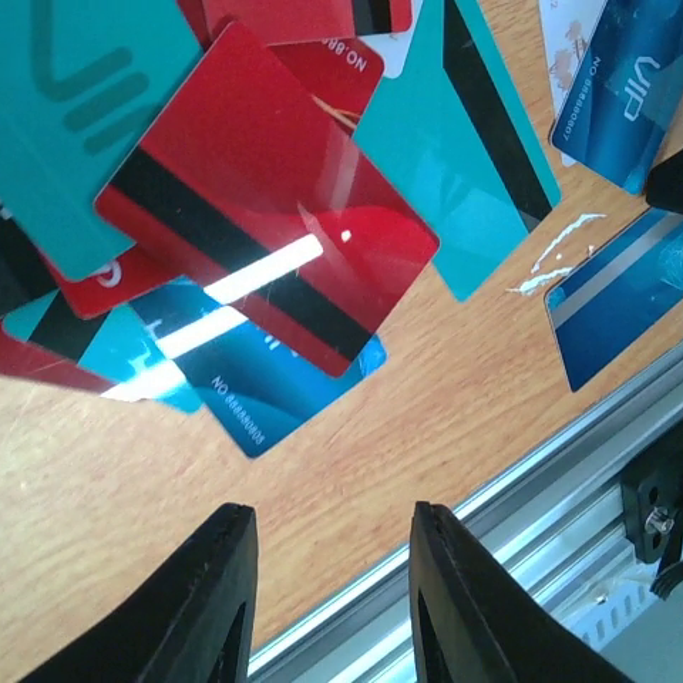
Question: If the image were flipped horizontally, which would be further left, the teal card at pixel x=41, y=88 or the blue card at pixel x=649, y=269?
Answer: The blue card

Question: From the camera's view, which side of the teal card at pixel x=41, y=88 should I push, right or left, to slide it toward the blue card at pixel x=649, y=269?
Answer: Left

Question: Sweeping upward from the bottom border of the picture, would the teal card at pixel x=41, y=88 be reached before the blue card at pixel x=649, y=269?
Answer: No

